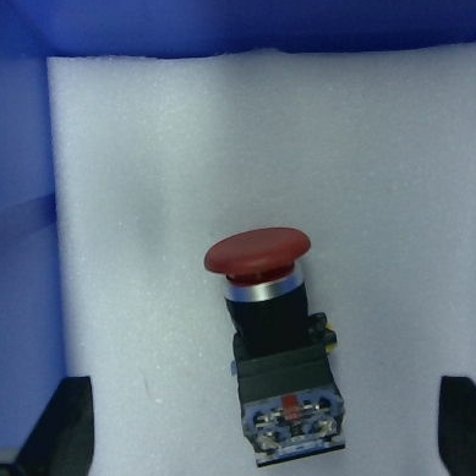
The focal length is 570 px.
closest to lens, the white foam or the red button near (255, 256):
The red button
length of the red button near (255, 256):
1.4 inches
